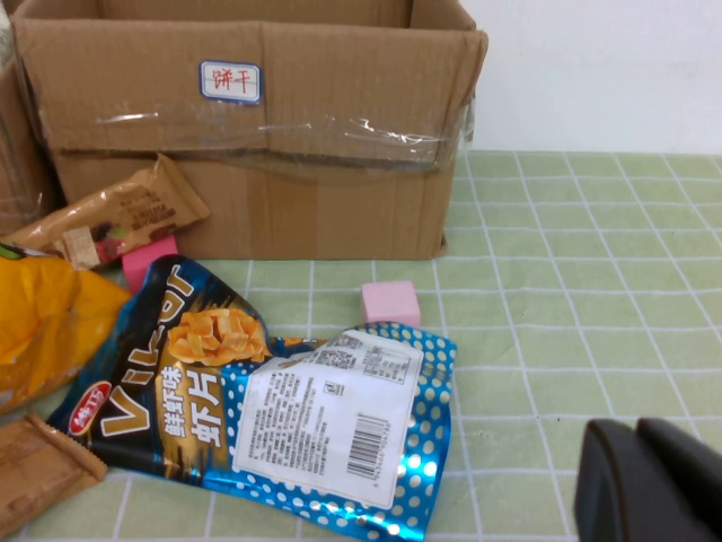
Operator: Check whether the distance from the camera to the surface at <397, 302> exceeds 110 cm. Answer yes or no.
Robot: no
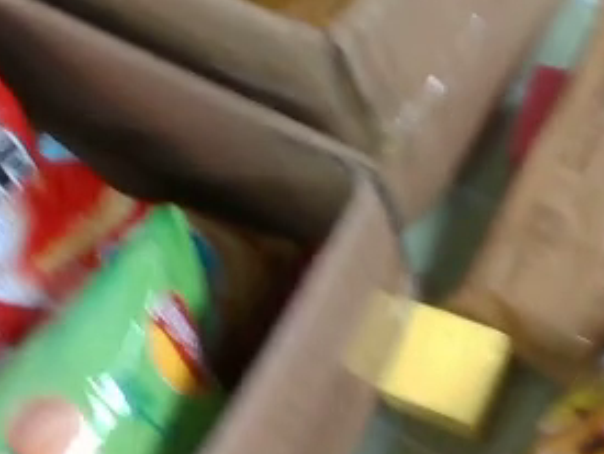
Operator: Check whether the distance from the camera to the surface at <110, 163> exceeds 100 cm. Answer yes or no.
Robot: no
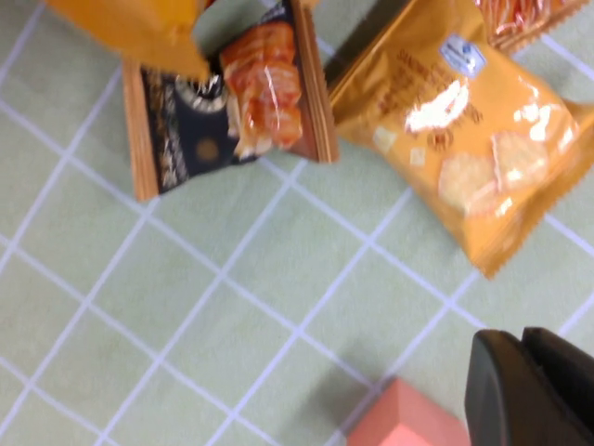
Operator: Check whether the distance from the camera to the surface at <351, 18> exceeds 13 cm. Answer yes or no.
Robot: yes
